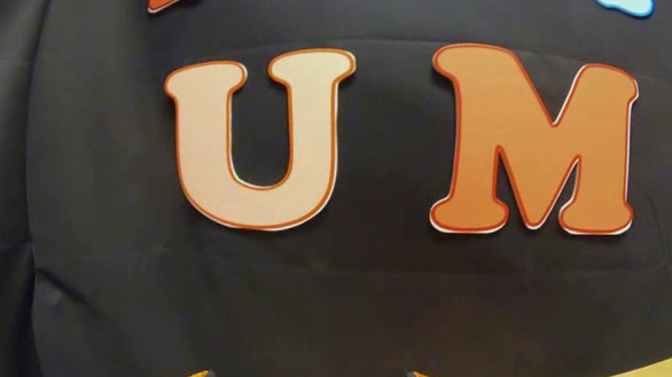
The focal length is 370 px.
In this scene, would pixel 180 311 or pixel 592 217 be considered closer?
pixel 592 217

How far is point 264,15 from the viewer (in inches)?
21.84

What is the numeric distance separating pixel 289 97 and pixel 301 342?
1.559 ft

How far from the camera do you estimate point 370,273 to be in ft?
1.874

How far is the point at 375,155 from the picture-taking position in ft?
1.803

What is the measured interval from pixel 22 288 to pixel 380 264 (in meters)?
0.660

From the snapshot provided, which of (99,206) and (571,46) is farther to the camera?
(99,206)

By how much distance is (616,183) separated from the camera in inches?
17.62

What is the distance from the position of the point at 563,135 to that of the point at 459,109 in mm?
166

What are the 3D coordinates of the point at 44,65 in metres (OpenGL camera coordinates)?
(-0.562, 0.297, -0.515)

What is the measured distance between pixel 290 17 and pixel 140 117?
0.331m

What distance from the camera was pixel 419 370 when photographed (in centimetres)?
58.0

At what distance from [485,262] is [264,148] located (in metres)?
0.408

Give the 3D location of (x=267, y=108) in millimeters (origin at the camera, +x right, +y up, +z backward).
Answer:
(-108, 149, -574)

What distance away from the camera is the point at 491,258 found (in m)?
0.528

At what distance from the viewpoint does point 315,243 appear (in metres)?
0.580

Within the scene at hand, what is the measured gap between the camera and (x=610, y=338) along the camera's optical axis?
1.575ft

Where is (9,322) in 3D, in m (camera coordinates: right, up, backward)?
(-0.589, -0.258, -0.420)

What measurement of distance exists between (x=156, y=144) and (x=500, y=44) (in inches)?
23.45

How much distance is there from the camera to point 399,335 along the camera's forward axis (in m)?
0.577

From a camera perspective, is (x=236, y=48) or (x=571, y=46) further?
(x=236, y=48)
